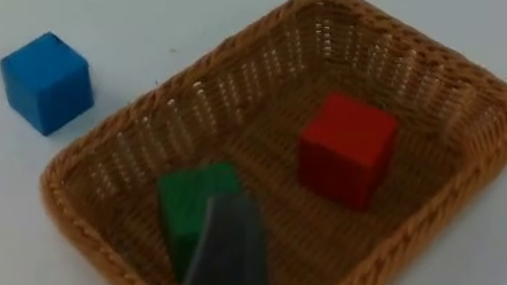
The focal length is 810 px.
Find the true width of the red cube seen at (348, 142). About 6.1cm, judging by the image.
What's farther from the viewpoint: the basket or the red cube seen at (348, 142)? The basket is more distant.
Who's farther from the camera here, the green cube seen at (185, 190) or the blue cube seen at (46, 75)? The blue cube is further.
